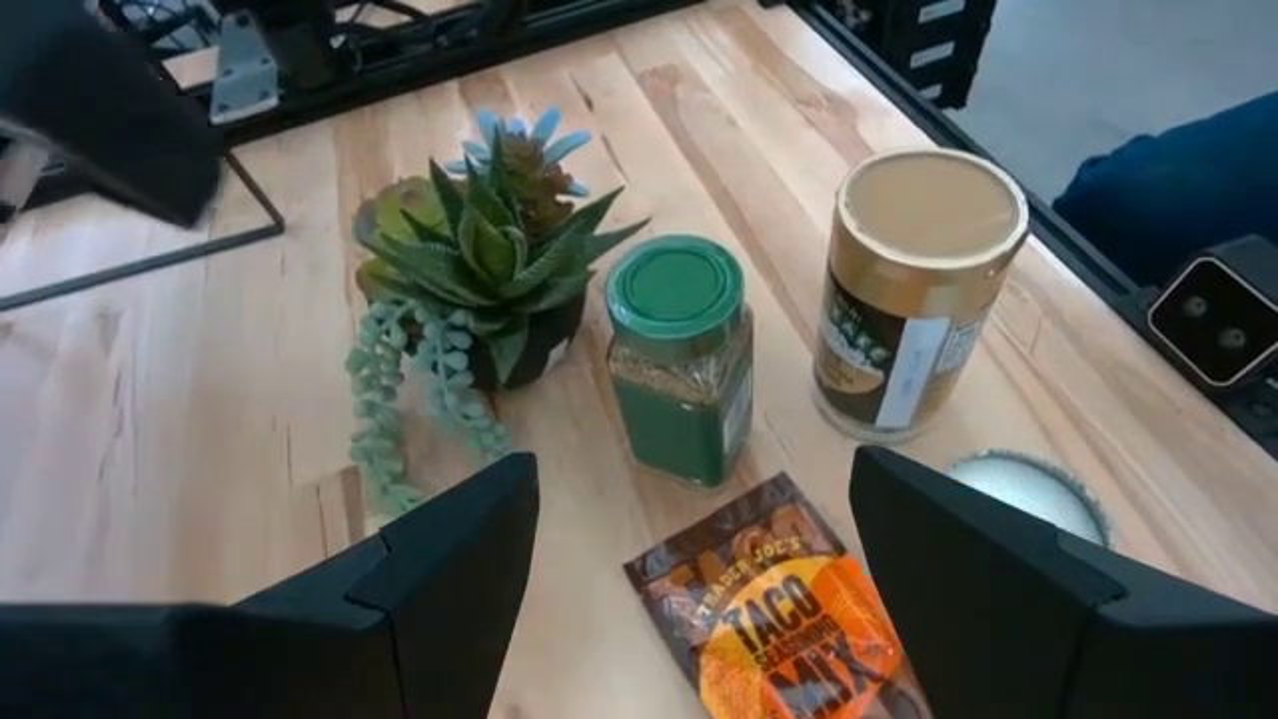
Suppose the tan-lidded gold jar is pushed on its left side, camera view. Does it slide toward the green potted succulent?
no
From the camera's spot, on which side of the green potted succulent should I tell someone to look for the tan-lidded gold jar, right or left?
right
With pixel rows counted downward from the top edge, which has the larger row number, the tan-lidded gold jar or the flat orange taco-mix packet seen at (787, 620)?
the flat orange taco-mix packet
